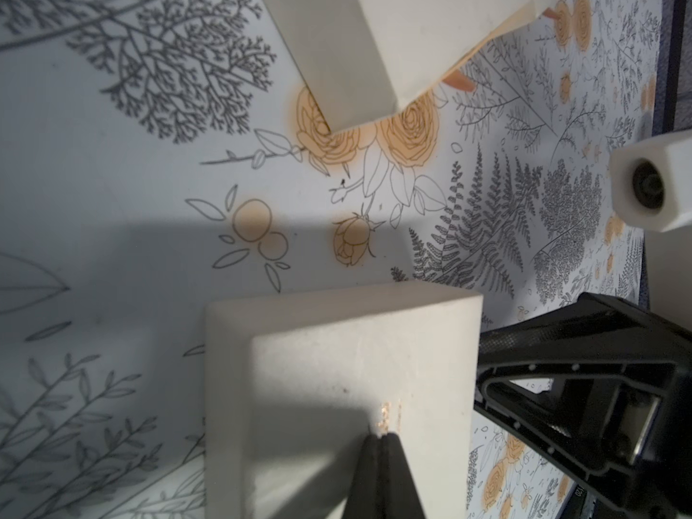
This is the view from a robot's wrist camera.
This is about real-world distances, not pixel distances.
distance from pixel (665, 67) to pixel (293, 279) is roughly 63.0 cm
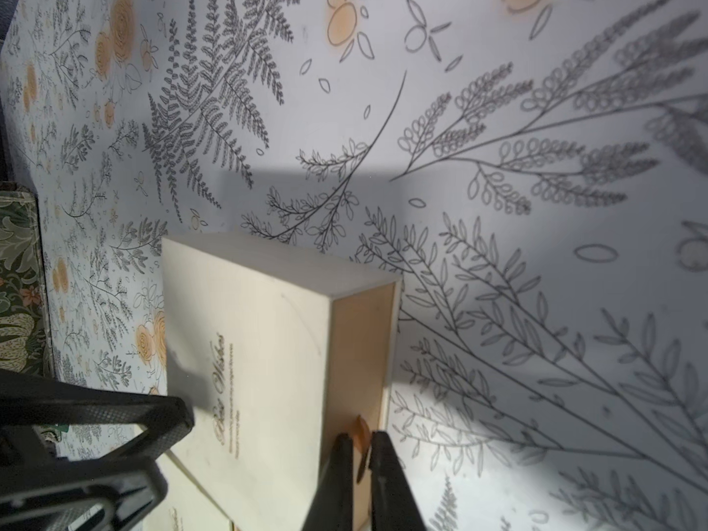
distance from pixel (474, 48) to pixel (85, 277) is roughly 40.7 cm
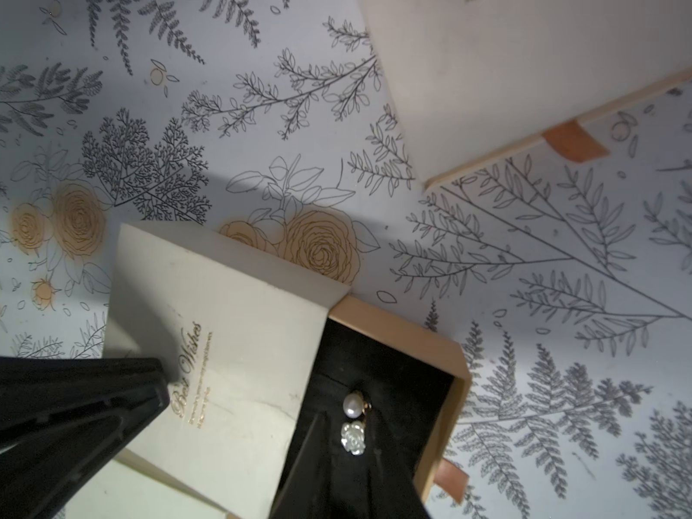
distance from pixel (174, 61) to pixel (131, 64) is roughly 2.6 cm
